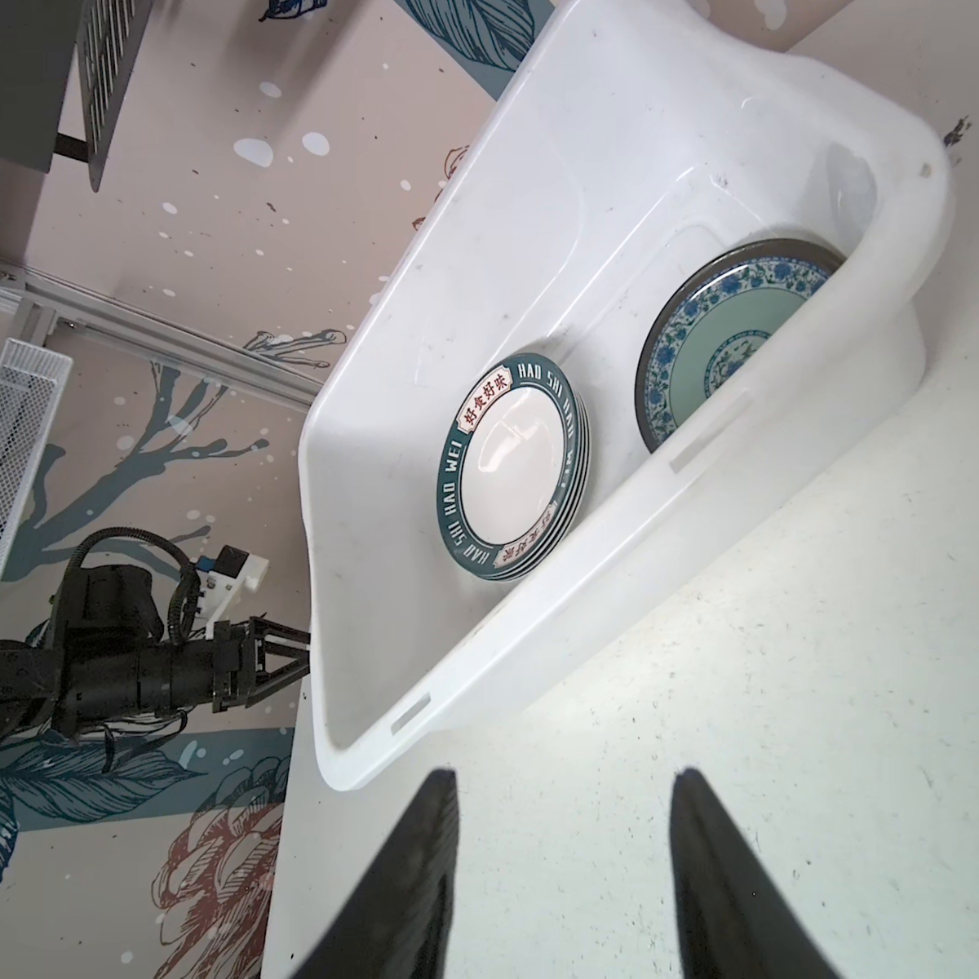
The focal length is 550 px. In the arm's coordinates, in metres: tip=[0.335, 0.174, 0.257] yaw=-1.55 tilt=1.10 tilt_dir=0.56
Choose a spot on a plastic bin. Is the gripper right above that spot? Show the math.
Plastic bin: at (630, 170)
Where the gripper would land: (933, 752)
Error right in the picture: about -0.100 m
Error up in the picture: about 0.382 m
Picture right, in the arm's axes = (cos(yaw), sin(yaw)) = (cos(-1.55), sin(-1.55)) = (0.021, -1.000)
Picture up, in the arm's axes = (-sin(yaw), cos(yaw)) = (1.000, 0.021)
Move = error right * picture right + error up * picture up = -0.100 * (0.021, -1.000) + 0.382 * (1.000, 0.021) = (0.380, 0.108) m
Target = tip + move = (0.335, 0.174) + (0.380, 0.108) = (0.715, 0.282) m
Distance to move = sqrt(0.380^2 + 0.108^2) = 0.395 m
Lined up (within 0.02 m)? 0.395 >= 0.02, so no
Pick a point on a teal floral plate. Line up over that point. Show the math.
Teal floral plate: at (724, 339)
Where the gripper would land: (933, 752)
Error right in the picture: about -0.061 m
Error up in the picture: about 0.233 m
Picture right, in the arm's axes = (cos(yaw), sin(yaw)) = (cos(-1.55), sin(-1.55)) = (0.021, -1.000)
Picture up, in the arm's axes = (-sin(yaw), cos(yaw)) = (1.000, 0.021)
Move = error right * picture right + error up * picture up = -0.061 * (0.021, -1.000) + 0.233 * (1.000, 0.021) = (0.232, 0.066) m
Target = tip + move = (0.335, 0.174) + (0.232, 0.066) = (0.567, 0.240) m
Distance to move = sqrt(0.232^2 + 0.066^2) = 0.241 m
Lined up to begin with (within 0.02 m)? 0.241 >= 0.02, so no
